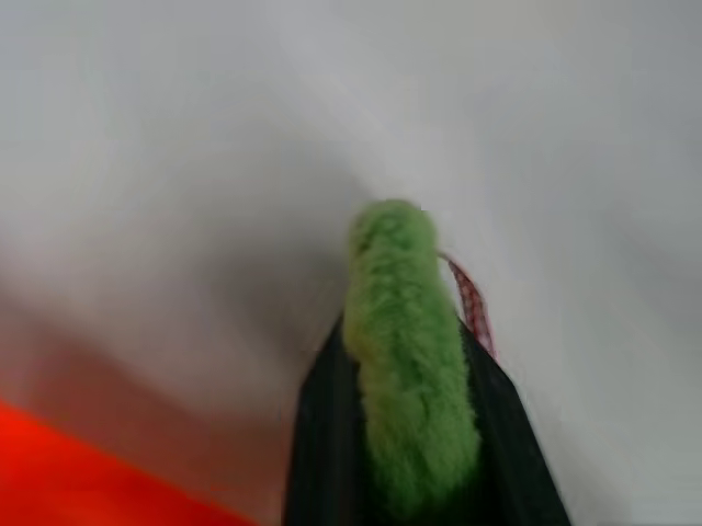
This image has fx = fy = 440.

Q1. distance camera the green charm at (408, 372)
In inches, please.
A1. 2.3

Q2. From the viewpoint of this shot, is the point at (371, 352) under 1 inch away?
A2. Nope

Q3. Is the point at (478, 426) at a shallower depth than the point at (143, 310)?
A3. Yep

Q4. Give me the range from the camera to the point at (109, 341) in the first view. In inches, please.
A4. 4.5

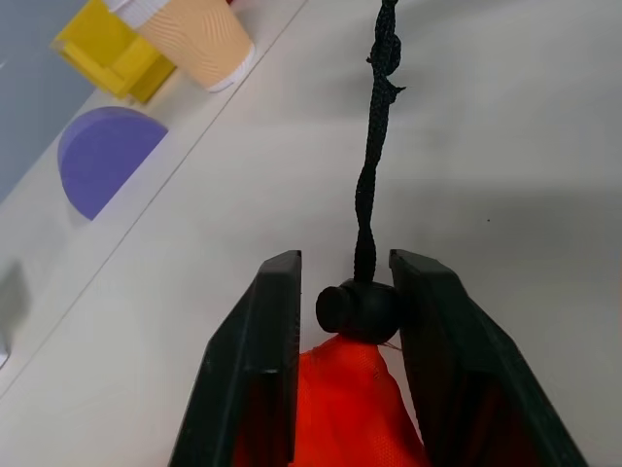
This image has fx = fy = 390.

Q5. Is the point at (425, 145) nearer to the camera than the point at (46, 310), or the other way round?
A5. point at (425, 145)

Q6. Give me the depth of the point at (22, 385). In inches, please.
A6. 10.1

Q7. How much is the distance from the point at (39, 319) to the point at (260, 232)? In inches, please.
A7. 8.8

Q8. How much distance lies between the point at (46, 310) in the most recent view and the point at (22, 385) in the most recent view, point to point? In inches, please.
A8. 2.4

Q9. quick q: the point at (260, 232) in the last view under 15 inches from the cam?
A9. Yep

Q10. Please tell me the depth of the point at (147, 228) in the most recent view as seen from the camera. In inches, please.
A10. 10.6

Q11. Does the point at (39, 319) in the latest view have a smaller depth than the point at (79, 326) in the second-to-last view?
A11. Nope

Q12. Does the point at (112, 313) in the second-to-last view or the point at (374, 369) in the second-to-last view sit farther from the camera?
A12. point at (112, 313) in the second-to-last view

